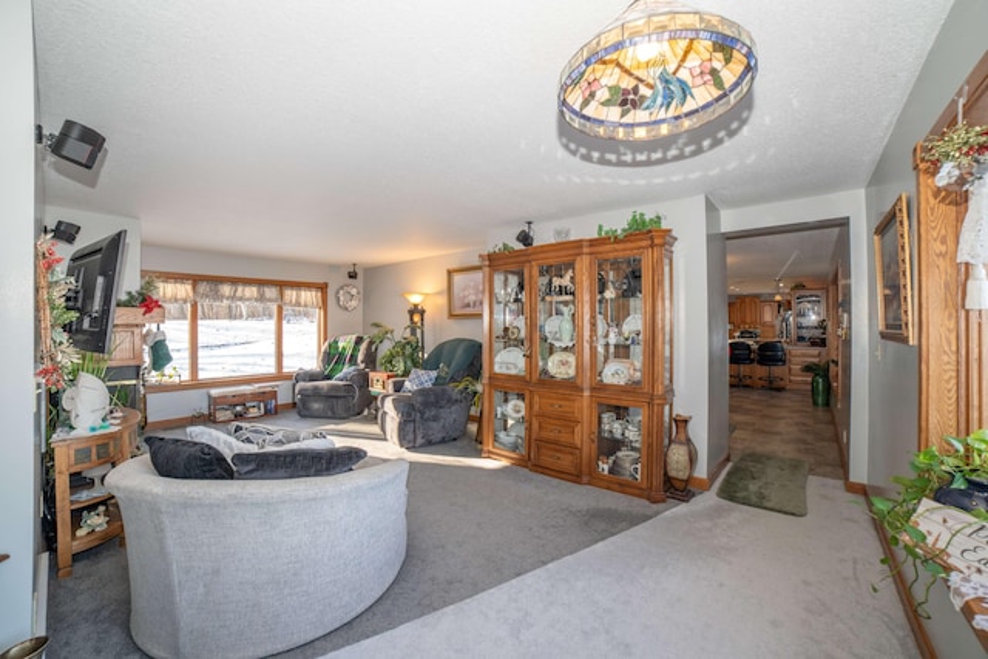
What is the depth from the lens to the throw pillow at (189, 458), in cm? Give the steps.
Edges: (149, 455), (230, 463)
Actual size parallel to the image plane: about 33.0 cm
Size in pixels = sqrt((230 - 149)^2 + (463 - 455)^2) = 81 px
Focal length: about 430 px
Distance from the camera = focal length * actual size / size in pixels = 430 * 33.0 / 81 = 175.2 cm
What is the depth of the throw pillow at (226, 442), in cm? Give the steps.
Edges: (186, 427), (247, 452)
Actual size parallel to the image plane: about 31.5 cm
Size in pixels = sqrt((247 - 186)^2 + (452 - 427)^2) = 66 px
Distance from the camera = focal length * actual size / size in pixels = 430 * 31.5 / 66 = 205.2 cm
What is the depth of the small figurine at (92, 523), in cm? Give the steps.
Edges: (76, 529), (109, 518)
Actual size parallel to the image plane: about 20.4 cm
Size in pixels = sqrt((109 - 76)^2 + (529 - 518)^2) = 35 px
Distance from the camera = focal length * actual size / size in pixels = 430 * 20.4 / 35 = 250.6 cm
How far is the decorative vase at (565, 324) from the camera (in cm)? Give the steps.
Edges: (567, 306), (566, 346)
Actual size parallel to the image plane: about 34.1 cm
Size in pixels = sqrt((567 - 566)^2 + (346 - 306)^2) = 40 px
Distance from the camera = focal length * actual size / size in pixels = 430 * 34.1 / 40 = 366.6 cm
